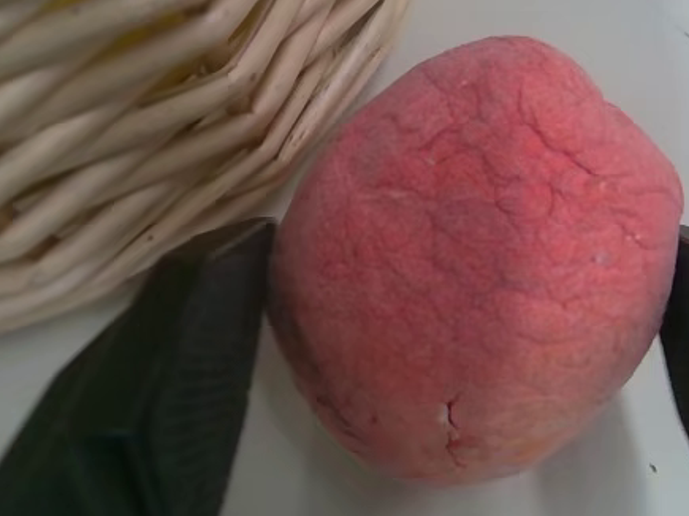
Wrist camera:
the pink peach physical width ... 57 mm
